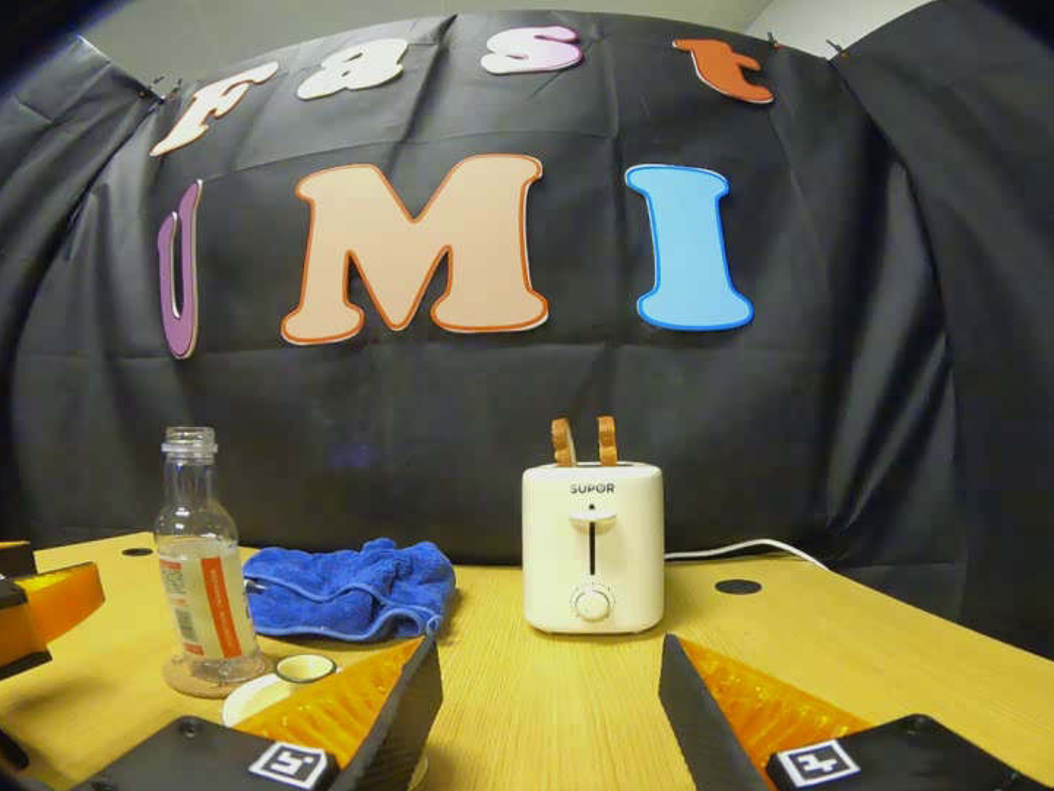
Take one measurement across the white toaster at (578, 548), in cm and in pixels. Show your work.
True span ≈ 12.6 cm
Edges: (522, 550), (662, 547)
Span in the image = sqrt((662 - 522)^2 + (550 - 547)^2) = 140 px
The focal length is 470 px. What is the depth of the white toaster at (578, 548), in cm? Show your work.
Distance = focal length * true span / span in the image = 470 * 12.6 / 140 = 42.3 cm
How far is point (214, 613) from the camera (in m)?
0.227
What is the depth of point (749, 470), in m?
0.623
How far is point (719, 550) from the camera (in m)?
0.643
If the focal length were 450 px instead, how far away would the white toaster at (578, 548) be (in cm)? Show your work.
Distance = focal length * true span / span in the image = 450 * 12.6 / 140 = 40.5 cm
